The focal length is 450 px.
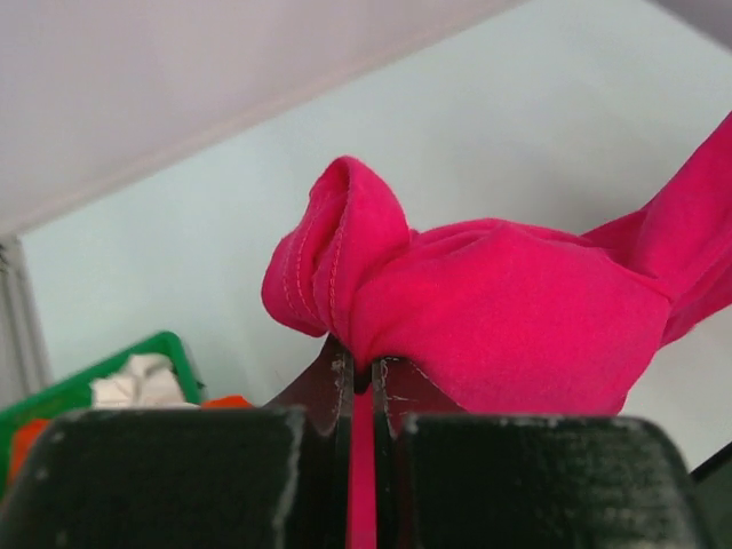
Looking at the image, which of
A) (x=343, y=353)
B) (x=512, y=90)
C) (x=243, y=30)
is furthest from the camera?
(x=512, y=90)

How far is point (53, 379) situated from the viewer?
539 millimetres

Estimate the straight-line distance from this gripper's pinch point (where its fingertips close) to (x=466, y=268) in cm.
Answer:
4.0

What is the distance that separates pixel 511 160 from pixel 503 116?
87mm

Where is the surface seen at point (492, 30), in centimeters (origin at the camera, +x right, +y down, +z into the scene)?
(21.7, -43.2, 75.9)

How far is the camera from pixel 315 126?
27.09 inches

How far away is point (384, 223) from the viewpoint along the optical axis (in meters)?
0.133

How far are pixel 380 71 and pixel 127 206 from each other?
17.77 inches

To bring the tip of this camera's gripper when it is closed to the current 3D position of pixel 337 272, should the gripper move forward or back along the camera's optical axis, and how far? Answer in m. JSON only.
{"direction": "back", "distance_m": 0.029}

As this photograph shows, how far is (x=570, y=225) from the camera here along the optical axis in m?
0.576

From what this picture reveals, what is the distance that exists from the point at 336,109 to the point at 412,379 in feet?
2.218

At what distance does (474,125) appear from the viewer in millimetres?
663

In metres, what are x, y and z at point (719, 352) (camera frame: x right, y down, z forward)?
(0.403, 0.083, 0.498)

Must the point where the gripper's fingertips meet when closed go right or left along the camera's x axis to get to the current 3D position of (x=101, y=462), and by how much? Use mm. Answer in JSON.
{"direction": "left", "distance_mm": 17}

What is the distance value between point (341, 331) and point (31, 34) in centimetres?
59.6

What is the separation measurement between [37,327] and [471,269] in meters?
0.642

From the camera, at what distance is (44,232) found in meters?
0.638

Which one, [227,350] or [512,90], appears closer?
[227,350]

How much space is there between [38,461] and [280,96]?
75.8cm

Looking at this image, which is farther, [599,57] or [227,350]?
[599,57]

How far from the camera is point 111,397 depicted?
0.426 m

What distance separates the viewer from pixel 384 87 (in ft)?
2.344

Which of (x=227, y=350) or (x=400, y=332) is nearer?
(x=400, y=332)

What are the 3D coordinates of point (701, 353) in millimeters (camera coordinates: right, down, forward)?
(382, 85, 499)

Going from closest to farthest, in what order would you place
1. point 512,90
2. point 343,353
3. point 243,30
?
point 343,353 < point 243,30 < point 512,90

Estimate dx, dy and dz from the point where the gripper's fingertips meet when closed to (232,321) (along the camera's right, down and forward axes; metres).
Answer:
(-0.165, 0.035, 0.401)

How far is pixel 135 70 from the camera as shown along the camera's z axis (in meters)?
0.574
